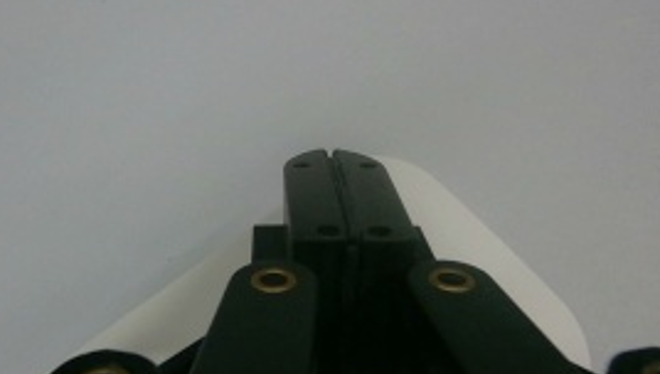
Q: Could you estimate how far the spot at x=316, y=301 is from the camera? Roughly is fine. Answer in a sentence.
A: The depth of the spot at x=316, y=301 is 73 millimetres.
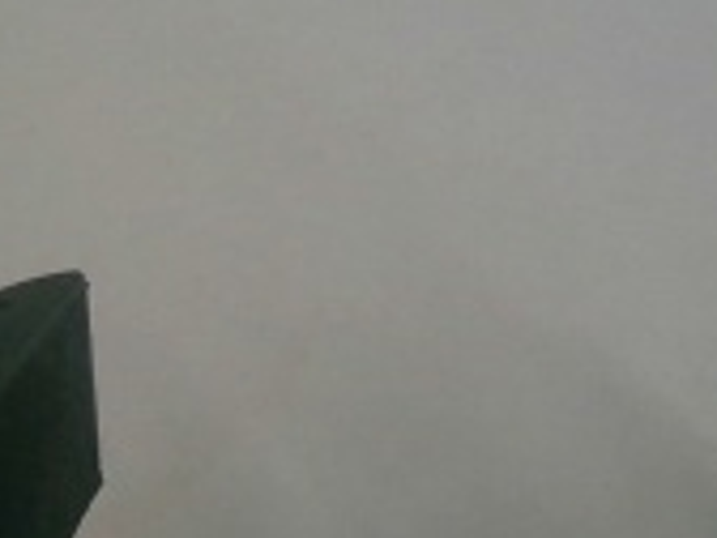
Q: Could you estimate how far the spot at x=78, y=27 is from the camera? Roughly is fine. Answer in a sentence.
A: The depth of the spot at x=78, y=27 is 231 millimetres.
